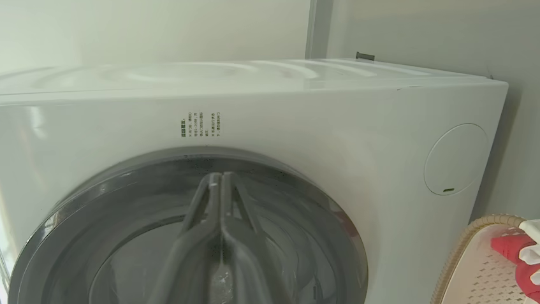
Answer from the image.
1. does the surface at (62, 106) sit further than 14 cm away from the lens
Yes.
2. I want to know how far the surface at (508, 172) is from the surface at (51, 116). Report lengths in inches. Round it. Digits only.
26
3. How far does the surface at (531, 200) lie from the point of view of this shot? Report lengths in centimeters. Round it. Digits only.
49
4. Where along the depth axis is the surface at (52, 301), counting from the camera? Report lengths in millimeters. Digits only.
372
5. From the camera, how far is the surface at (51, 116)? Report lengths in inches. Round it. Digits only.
13
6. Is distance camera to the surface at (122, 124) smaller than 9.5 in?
No.
